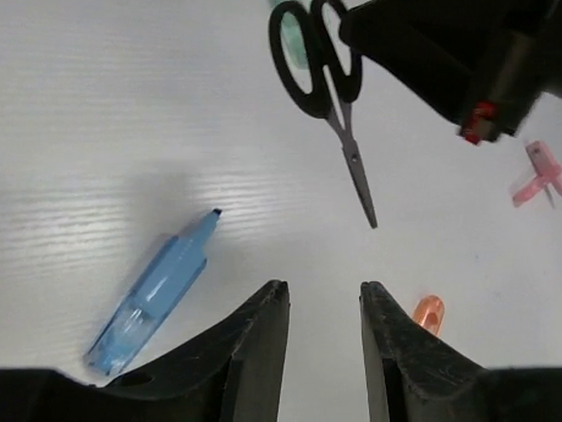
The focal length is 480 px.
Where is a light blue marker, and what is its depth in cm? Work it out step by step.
Position in the image: (180, 262)
Endpoints: (97, 370), (219, 210)
Size in pixels = √((219 − 97)² + (370 − 210)²) = 201 px
Actual size ≈ 11.4 cm
Depth = focal length × actual size / size in pixels = 480 × 11.4 / 201 = 27.2 cm
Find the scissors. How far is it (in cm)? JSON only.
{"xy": [315, 103], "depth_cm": 22.5}
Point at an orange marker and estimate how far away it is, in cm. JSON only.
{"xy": [429, 313], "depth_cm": 38.9}
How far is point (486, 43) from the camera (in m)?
0.177
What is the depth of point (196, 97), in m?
0.317
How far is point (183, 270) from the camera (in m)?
0.274
